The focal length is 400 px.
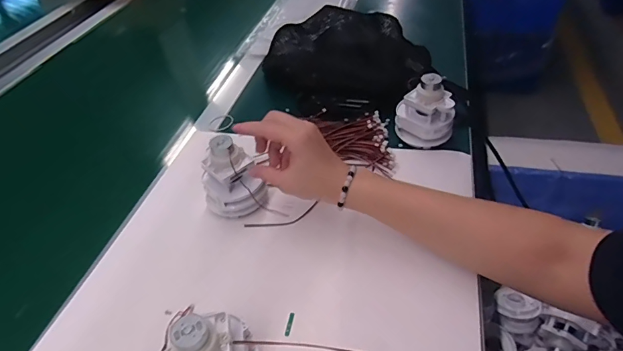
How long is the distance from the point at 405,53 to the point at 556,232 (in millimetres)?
322

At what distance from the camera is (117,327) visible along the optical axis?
368 mm

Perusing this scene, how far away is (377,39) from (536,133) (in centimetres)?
163.6

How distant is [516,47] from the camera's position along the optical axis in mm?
1721

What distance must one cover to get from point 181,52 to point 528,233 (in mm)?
1328

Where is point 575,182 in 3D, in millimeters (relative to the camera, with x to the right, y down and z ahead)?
(462, 12, 703)

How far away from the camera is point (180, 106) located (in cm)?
149.7

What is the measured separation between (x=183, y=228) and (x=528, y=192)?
60.2 cm

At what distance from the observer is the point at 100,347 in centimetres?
35.2

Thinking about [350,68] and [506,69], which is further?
[506,69]

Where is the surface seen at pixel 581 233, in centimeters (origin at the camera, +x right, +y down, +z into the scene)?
(20.1, 4.3, 29.9)

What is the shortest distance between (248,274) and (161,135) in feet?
4.099

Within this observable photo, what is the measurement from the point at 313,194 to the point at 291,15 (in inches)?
21.36

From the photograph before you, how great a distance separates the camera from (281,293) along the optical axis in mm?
380

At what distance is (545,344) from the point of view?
58.3cm

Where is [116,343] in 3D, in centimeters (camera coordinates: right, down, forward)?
(-17.2, 14.8, 35.5)

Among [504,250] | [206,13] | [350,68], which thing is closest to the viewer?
[504,250]

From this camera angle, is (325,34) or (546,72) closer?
(325,34)

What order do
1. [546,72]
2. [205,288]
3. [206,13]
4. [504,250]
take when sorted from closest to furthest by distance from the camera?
[504,250] < [205,288] < [206,13] < [546,72]

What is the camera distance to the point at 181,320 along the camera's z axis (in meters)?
0.274

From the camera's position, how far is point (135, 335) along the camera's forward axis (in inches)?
14.19

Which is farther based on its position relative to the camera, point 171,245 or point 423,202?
point 171,245

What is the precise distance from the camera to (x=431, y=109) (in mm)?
476
